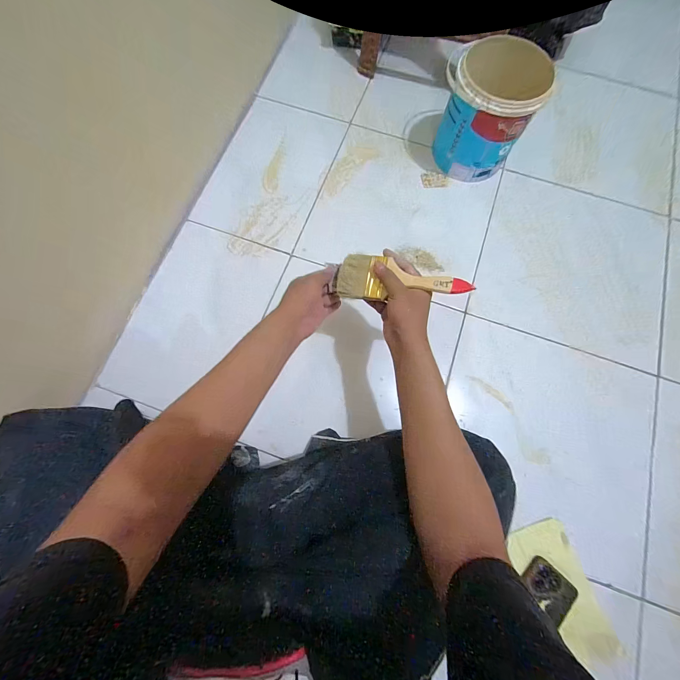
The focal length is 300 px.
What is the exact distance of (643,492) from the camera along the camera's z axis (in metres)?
0.542

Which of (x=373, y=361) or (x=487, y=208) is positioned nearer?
(x=373, y=361)

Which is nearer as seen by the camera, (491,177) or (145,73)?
(145,73)

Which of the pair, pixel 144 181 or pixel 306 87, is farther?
pixel 306 87

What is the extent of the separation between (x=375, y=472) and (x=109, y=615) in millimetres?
298

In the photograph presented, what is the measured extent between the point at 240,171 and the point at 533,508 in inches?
36.70

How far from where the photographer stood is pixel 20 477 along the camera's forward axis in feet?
1.244

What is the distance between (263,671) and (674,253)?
104.2 centimetres

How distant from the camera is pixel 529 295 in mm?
648

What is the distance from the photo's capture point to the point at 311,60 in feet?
2.618

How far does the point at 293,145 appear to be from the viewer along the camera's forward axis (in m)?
0.717

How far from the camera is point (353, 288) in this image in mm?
445

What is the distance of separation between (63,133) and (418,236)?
2.150 feet

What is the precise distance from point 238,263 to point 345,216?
26.6cm

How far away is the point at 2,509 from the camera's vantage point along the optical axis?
377 mm

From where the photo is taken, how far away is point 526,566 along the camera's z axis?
0.505 m

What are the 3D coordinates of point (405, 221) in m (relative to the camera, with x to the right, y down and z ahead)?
(0.152, -0.273, 0.683)

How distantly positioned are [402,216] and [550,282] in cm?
35.9

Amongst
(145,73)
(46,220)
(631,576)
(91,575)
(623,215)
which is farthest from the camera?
(623,215)

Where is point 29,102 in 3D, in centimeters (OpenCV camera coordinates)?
(-43.0, -32.9, 41.0)

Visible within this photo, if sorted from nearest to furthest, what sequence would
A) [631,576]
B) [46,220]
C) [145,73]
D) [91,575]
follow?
[91,575], [46,220], [631,576], [145,73]

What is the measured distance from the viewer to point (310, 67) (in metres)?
0.789

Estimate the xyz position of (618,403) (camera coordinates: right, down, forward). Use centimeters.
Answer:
(55.1, 12.6, 58.4)
